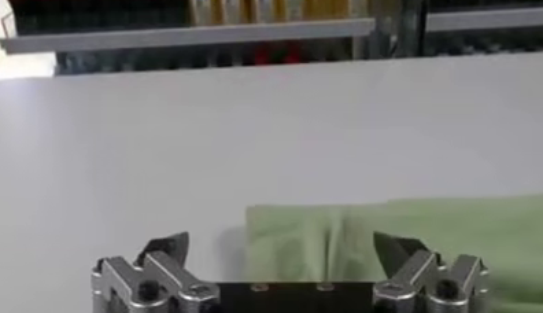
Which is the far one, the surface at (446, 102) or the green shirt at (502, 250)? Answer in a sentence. The more distant is the surface at (446, 102).
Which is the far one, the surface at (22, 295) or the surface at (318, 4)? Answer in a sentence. The more distant is the surface at (318, 4).
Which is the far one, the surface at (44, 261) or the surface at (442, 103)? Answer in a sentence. The more distant is the surface at (442, 103).
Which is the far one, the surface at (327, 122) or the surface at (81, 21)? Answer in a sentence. The more distant is the surface at (81, 21).
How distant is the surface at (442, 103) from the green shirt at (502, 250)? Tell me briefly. roughly 22.0 centimeters
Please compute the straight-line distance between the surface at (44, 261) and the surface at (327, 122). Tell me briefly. Close to 25.7 centimeters.
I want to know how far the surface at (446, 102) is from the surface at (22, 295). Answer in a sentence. They're about 39.1 centimeters apart.
